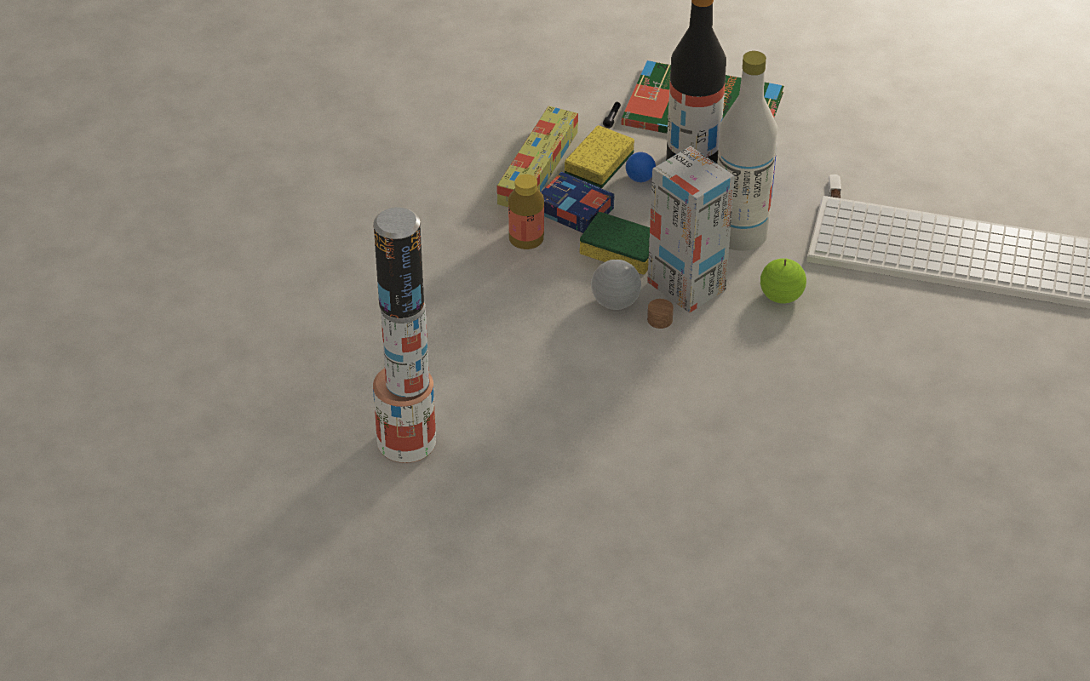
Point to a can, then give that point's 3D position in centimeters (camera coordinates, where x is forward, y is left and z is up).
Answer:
[398,262], at (256.4, 16.7, 8.9)

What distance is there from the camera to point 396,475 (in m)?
2.785

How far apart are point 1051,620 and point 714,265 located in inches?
26.02

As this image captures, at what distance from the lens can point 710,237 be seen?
9.593ft

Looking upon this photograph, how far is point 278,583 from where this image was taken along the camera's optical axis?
2661mm

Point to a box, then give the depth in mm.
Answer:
(690, 228), 2894 mm

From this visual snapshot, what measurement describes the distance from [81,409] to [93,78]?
0.689m

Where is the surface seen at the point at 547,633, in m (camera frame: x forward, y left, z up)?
(2.608, -0.002, -0.340)

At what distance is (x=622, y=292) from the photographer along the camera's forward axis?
9.687 feet

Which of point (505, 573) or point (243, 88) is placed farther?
point (243, 88)

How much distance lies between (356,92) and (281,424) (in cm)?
67.9

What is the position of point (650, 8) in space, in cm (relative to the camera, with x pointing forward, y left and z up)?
(348.0, -16.3, 51.5)

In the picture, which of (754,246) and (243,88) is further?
(243,88)

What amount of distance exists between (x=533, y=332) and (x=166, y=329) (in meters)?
0.485

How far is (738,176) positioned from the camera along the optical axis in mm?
2990

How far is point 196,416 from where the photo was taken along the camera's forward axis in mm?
2856

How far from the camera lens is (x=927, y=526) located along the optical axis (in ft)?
8.942

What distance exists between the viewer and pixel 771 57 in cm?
339.1

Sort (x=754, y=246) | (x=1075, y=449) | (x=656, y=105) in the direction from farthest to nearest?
1. (x=656, y=105)
2. (x=754, y=246)
3. (x=1075, y=449)
